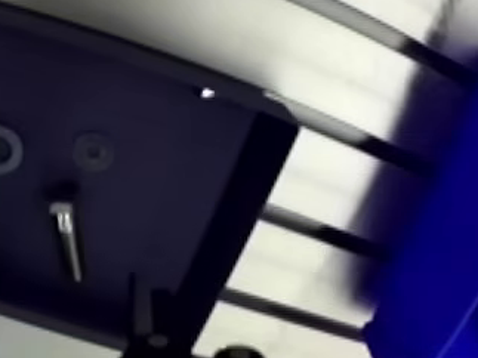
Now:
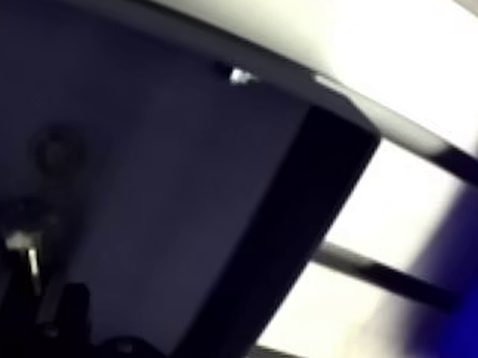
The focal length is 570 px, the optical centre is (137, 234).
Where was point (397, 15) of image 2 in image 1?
[315, 46]
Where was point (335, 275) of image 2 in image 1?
[293, 236]
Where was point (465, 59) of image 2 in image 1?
[369, 72]
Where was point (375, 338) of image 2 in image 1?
[328, 285]
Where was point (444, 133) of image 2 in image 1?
[362, 126]
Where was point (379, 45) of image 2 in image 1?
[304, 67]
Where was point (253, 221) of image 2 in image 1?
[225, 192]
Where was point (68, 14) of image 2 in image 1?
[96, 57]
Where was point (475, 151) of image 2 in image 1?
[389, 138]
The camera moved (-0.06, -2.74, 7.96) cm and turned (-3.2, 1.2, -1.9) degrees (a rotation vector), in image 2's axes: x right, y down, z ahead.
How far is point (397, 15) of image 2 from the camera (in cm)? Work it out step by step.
In image 1: (315, 46)
Lens distortion: too large to triangulate
Depth ≈ 14.4 cm
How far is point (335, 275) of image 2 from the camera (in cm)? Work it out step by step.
In image 1: (293, 236)
Lens distortion: too large to triangulate
Depth ≈ 19.3 cm
